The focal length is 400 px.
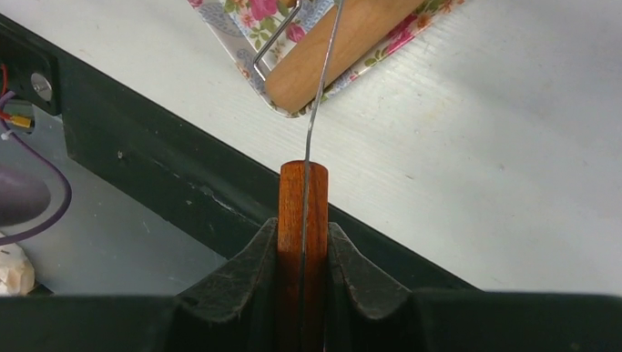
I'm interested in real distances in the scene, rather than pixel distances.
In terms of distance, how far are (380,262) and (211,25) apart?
0.220m

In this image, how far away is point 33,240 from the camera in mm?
633

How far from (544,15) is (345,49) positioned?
10.0cm

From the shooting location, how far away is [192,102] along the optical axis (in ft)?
1.086

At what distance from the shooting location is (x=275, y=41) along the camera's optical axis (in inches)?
10.51

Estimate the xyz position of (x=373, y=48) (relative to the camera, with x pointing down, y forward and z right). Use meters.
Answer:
(-0.074, 0.230, 0.037)

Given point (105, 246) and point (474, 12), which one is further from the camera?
point (105, 246)

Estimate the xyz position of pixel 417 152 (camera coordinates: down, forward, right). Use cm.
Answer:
(-1.6, 26.2, 7.1)

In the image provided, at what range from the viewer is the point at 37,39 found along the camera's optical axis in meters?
0.382

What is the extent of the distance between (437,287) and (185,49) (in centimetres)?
27.2

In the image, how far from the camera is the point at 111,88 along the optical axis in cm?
36.8

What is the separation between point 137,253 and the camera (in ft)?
1.626

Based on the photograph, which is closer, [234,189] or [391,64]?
[391,64]

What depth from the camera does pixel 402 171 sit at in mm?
274

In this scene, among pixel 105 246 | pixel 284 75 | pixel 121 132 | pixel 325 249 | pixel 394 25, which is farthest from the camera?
pixel 105 246

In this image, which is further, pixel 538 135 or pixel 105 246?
pixel 105 246

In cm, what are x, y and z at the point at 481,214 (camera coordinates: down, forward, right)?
(2.5, 26.3, 11.4)

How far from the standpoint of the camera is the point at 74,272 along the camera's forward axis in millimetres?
621

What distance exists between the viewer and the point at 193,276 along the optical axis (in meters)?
0.462

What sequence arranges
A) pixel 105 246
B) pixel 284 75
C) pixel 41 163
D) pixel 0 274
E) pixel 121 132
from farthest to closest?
pixel 0 274 > pixel 105 246 > pixel 41 163 > pixel 121 132 > pixel 284 75

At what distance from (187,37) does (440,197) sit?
0.222m

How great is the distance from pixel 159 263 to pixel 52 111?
209mm

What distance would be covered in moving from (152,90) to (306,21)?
0.169m
